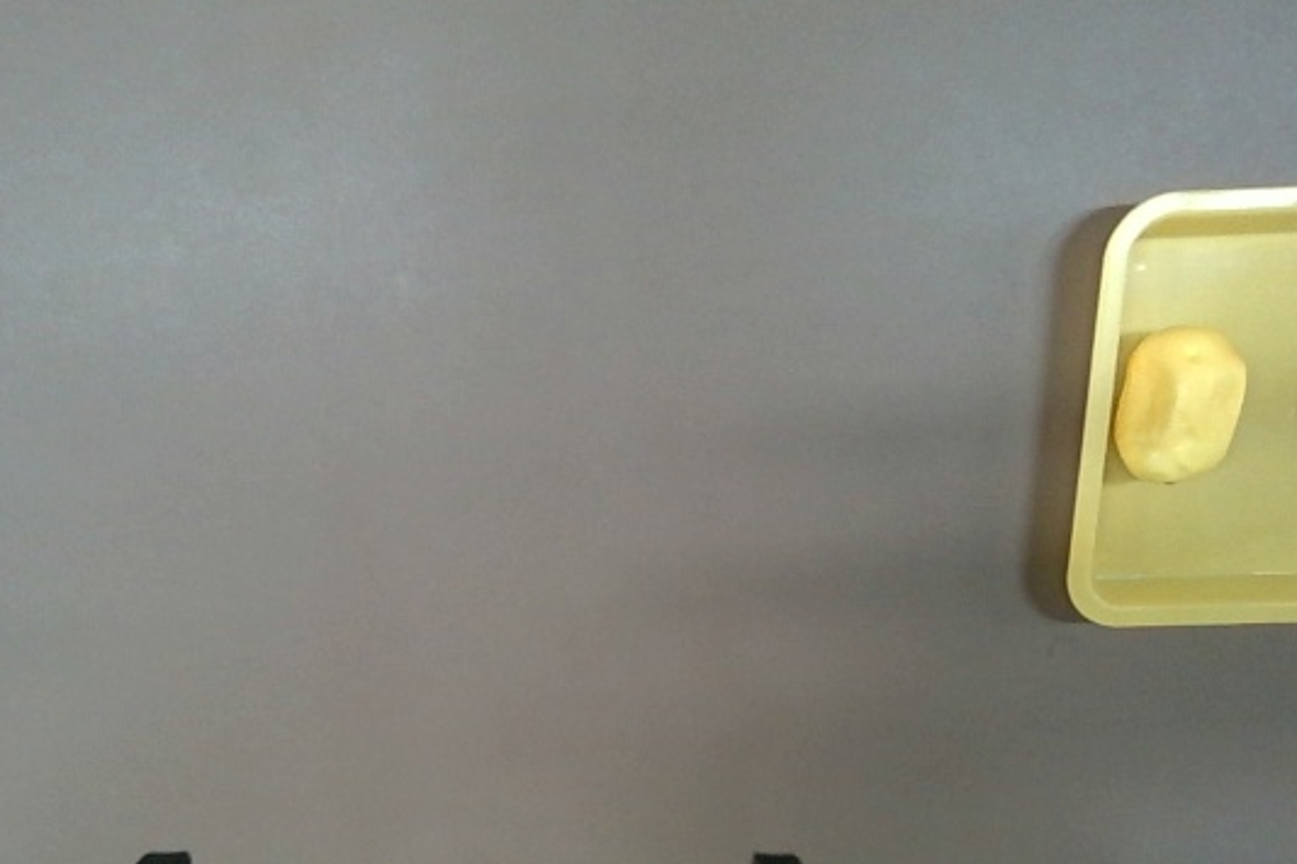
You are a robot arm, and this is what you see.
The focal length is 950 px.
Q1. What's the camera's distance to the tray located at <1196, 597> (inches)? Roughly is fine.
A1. Roughly 24 in.

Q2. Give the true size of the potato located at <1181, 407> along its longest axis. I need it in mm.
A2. Probably 92 mm.

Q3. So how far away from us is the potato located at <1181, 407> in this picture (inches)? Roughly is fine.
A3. About 21 in from the camera.

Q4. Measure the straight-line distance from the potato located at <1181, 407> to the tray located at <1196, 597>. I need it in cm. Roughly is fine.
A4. 13 cm

